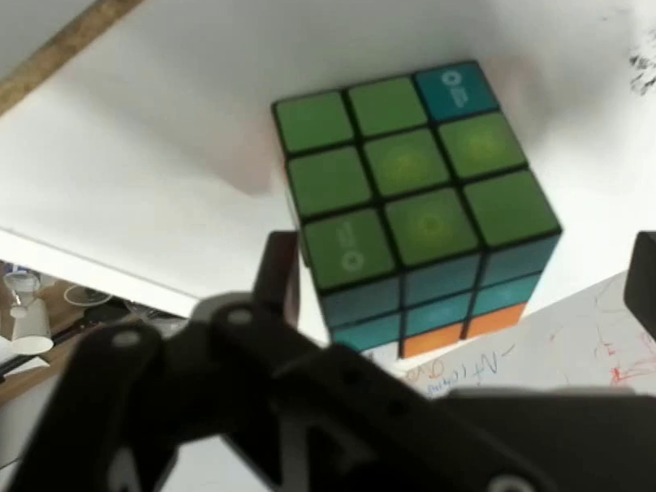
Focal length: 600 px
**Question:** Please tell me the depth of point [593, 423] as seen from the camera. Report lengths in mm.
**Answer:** 85

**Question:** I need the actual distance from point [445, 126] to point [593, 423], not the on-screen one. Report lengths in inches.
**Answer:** 3.9

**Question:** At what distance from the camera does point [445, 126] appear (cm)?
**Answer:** 16.5

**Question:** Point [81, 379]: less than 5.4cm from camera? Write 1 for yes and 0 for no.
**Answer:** 0

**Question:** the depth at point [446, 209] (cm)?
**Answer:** 15.2

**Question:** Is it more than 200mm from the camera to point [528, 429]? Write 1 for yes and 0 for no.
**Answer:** 0

